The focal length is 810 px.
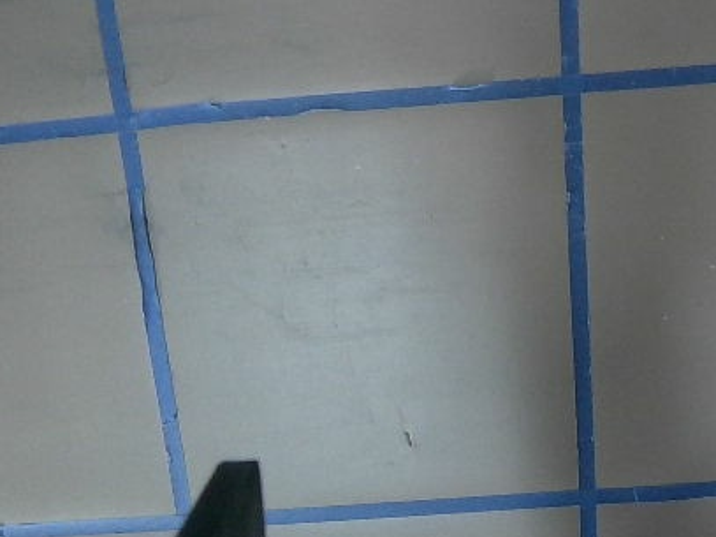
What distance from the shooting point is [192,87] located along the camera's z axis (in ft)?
1.509

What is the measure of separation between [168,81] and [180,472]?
0.224 meters

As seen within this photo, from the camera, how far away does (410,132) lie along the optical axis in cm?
44.5

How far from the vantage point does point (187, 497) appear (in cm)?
49.2

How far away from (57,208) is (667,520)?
393 mm

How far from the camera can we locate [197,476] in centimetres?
48.8

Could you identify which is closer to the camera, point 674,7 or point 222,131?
point 674,7

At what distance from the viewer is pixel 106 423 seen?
1.616 ft

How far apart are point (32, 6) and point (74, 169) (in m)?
0.092

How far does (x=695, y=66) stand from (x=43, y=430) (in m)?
0.424

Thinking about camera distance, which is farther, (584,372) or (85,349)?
(85,349)

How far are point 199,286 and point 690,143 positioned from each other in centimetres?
28.4

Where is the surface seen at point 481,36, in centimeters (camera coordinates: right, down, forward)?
(6.6, -12.5, 43.2)

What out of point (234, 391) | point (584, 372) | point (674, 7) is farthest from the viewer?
point (234, 391)

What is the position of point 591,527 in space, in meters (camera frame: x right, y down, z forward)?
(0.136, 0.151, 0.465)

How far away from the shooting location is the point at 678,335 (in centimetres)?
43.8

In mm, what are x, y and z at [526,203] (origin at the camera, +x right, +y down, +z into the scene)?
(92, -36, 439)

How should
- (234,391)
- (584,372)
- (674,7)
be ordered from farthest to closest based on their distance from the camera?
(234,391) → (584,372) → (674,7)

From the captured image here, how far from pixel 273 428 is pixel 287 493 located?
4.0 centimetres

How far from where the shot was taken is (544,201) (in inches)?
17.24

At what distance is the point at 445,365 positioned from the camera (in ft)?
1.500

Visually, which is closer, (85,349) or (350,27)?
(350,27)

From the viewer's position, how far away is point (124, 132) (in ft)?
1.534
